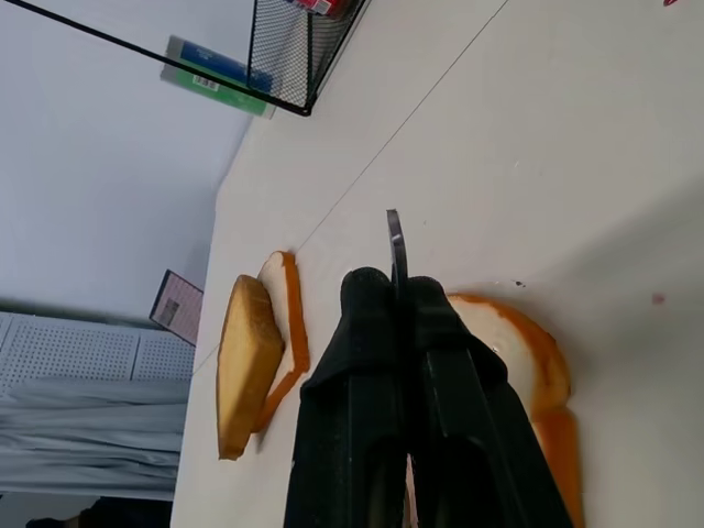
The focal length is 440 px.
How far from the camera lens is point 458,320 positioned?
0.077m

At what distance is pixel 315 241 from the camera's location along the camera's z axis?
1.100 ft

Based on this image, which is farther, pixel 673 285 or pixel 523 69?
pixel 523 69

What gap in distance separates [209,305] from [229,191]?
0.206 m

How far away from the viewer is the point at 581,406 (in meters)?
0.120

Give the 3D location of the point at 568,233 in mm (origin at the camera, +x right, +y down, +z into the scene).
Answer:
(69, -10, 136)

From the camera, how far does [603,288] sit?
0.122 meters

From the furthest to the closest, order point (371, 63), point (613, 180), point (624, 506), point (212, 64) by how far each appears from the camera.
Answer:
point (212, 64) > point (371, 63) > point (613, 180) > point (624, 506)

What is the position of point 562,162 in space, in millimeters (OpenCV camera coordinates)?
(72, -35, 145)

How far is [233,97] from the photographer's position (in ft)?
1.765

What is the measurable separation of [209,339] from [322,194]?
37.5cm

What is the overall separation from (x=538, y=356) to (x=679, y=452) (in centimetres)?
3.7

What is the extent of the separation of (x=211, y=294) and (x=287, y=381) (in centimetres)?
42.3

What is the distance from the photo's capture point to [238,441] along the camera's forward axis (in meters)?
0.331

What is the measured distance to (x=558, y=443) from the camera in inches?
4.49

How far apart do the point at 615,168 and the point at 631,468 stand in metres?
0.081

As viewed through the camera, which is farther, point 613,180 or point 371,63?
point 371,63

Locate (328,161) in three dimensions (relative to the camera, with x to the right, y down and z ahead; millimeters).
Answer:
(-16, -84, 349)

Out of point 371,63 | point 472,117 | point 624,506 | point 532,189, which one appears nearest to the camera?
point 624,506

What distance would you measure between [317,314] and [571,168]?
195 millimetres

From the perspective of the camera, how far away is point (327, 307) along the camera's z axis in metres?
0.289

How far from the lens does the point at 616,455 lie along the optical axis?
4.28 inches

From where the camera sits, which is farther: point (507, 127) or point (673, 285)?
point (507, 127)
